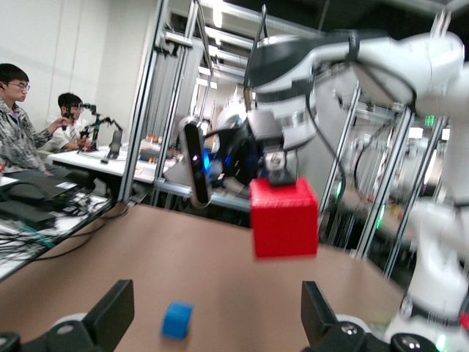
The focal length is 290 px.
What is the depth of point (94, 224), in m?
1.020
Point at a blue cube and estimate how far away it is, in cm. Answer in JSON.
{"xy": [177, 320], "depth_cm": 58.0}
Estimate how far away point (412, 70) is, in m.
0.514
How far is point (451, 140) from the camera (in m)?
0.577
